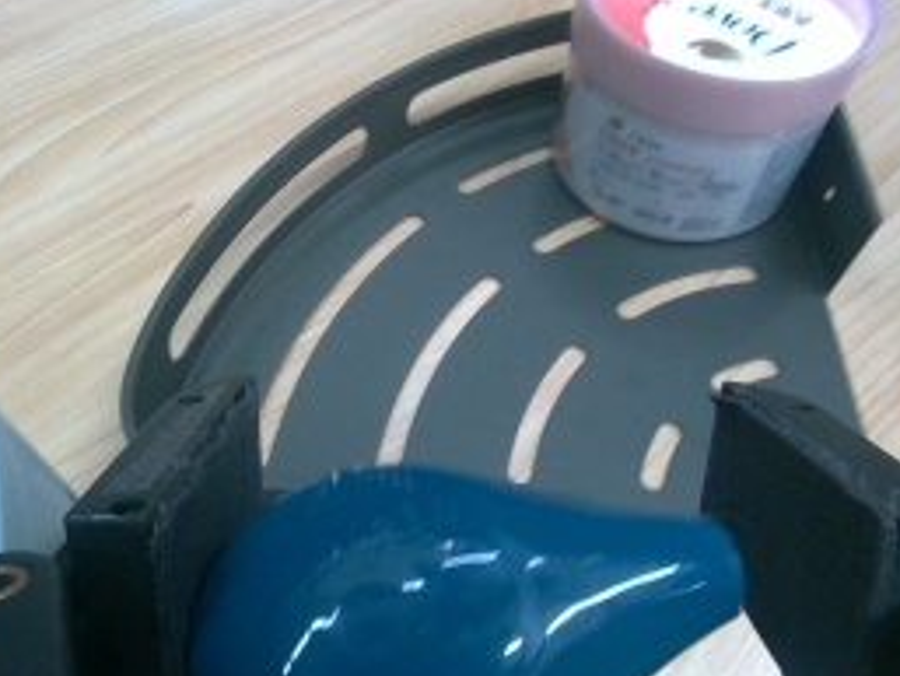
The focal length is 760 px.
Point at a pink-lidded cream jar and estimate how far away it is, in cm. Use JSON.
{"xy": [712, 68], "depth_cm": 22.5}
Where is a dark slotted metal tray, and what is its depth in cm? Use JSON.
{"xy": [464, 330], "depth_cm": 26.0}
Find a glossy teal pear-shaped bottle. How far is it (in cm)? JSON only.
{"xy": [439, 611], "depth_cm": 7.0}
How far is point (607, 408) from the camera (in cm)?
24.5
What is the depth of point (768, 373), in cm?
25.4
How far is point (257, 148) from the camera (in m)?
0.307
